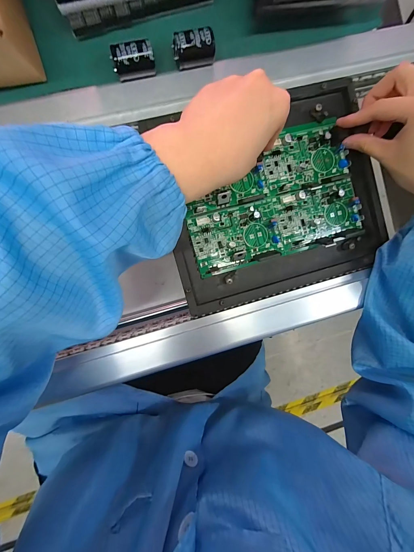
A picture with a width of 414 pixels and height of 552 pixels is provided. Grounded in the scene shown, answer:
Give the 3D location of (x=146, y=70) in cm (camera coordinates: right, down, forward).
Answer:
(-6.6, -22.5, 26.0)

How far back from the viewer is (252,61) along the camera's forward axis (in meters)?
0.287

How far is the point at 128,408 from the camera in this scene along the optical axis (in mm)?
391

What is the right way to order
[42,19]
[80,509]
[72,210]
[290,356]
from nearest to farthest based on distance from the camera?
[72,210], [80,509], [42,19], [290,356]

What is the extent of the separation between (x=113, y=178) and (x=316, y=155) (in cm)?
27.3

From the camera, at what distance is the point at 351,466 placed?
237mm

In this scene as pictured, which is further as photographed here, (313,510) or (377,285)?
(377,285)

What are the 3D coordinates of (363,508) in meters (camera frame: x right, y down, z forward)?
(0.138, 0.206, 0.211)

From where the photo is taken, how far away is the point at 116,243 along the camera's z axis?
12.8 centimetres

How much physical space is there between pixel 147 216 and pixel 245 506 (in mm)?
252

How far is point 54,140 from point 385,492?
0.359 meters

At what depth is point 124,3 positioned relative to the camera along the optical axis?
0.239 metres

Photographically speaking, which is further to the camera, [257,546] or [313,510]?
[313,510]

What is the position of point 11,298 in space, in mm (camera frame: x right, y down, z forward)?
(-101, 12, 123)

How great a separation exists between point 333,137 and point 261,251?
0.538 ft

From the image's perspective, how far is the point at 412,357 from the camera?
0.276m

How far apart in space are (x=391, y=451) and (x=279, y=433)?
11.7cm

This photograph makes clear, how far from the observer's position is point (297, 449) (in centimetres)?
27.9

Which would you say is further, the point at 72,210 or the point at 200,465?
the point at 200,465

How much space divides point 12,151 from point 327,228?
1.026 ft

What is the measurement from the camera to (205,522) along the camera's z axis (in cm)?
20.2

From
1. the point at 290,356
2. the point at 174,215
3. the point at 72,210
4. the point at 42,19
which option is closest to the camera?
the point at 72,210

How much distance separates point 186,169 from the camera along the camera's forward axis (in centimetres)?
16.0
